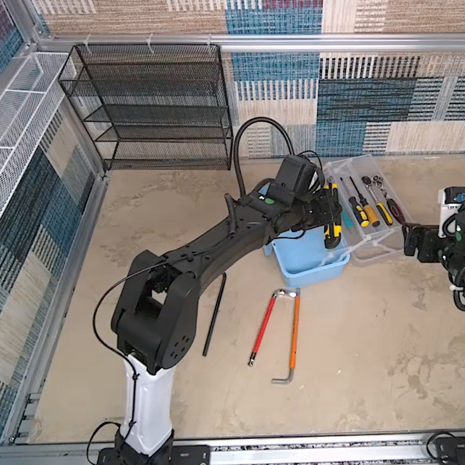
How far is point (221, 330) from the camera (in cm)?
91.8
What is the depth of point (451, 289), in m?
0.660
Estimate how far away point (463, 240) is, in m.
0.673
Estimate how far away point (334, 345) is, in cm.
88.7
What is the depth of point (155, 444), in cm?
63.1
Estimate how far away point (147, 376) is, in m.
0.544
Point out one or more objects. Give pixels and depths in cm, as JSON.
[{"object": "black metal rod", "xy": [205, 348], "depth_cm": 89.0}, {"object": "black mesh shelf rack", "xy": [144, 107], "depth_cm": 112.5}]
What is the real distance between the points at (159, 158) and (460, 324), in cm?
90.4
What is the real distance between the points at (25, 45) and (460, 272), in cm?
100.2
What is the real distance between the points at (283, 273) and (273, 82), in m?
0.491
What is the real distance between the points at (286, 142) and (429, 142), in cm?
59.2
